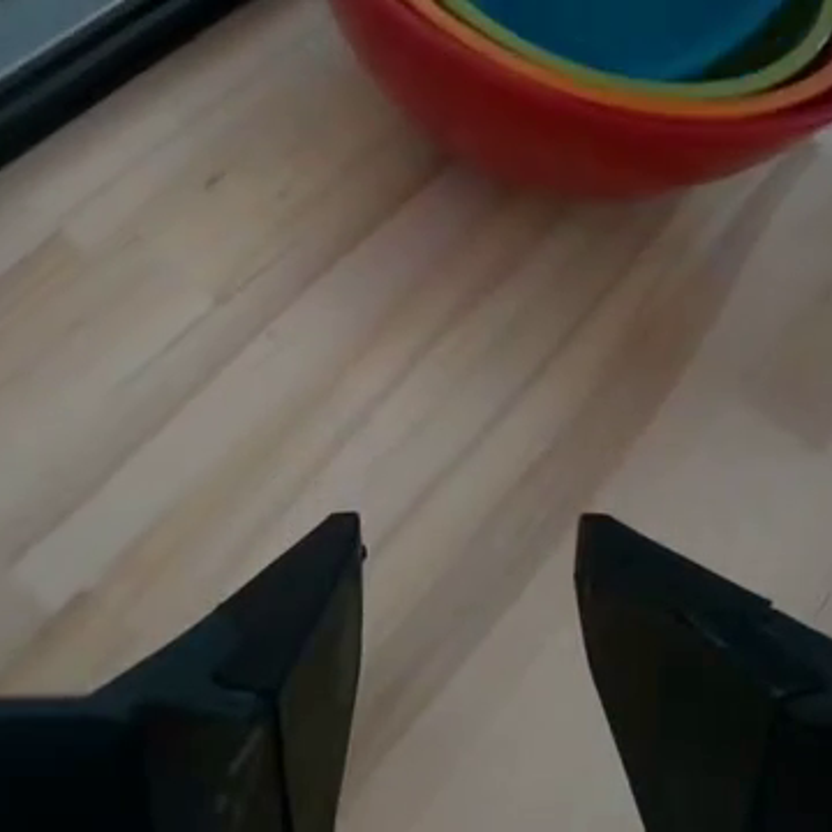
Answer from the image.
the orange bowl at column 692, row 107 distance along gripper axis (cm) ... 16
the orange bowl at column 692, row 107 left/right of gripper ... right
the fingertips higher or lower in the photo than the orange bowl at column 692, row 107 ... lower
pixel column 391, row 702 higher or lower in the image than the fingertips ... lower
